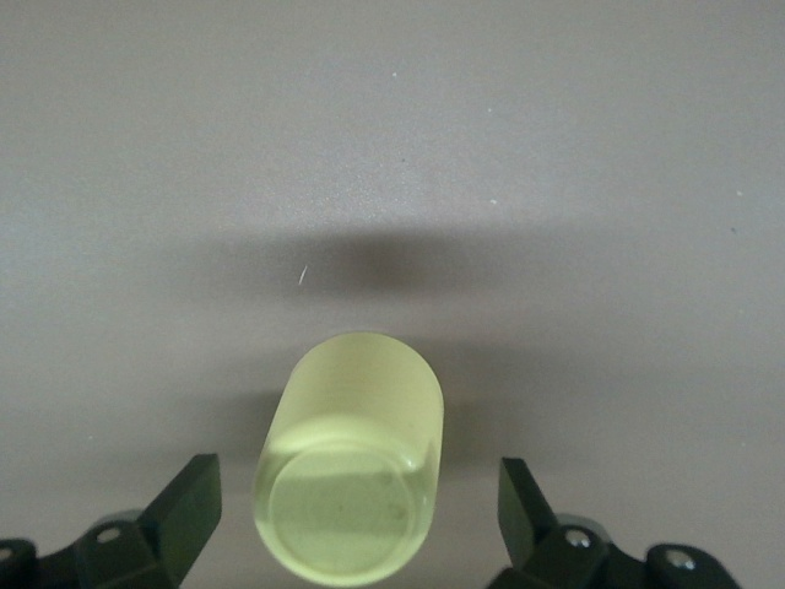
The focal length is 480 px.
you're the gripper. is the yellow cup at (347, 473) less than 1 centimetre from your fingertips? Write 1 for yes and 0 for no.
0

